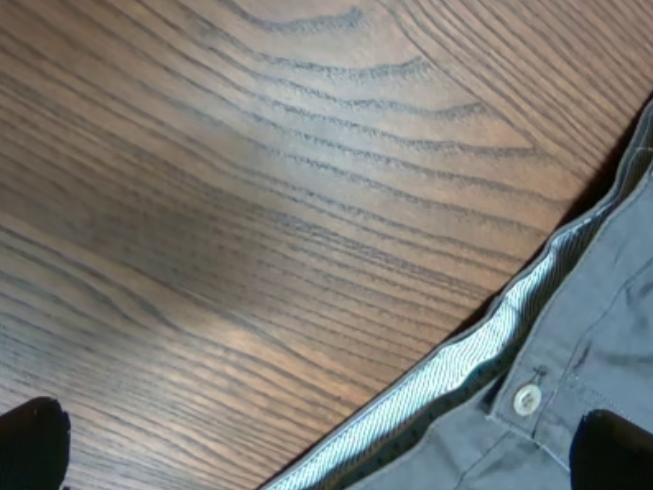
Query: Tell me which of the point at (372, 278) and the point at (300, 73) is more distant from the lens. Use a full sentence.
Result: Between the point at (372, 278) and the point at (300, 73), the more distant from the lens is the point at (372, 278).
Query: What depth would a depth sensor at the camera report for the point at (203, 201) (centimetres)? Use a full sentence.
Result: Looking through the camera, the point at (203, 201) is about 19.1 centimetres away.
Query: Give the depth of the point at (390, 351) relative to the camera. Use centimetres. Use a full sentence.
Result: The point at (390, 351) appears at a camera distance of 23.1 centimetres.
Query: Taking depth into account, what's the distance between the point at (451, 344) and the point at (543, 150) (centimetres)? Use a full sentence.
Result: The actual distance between the point at (451, 344) and the point at (543, 150) is close to 9.2 centimetres.
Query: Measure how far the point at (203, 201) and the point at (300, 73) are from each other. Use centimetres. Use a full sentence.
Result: The segment joining the point at (203, 201) and the point at (300, 73) has a length of 5.7 centimetres.
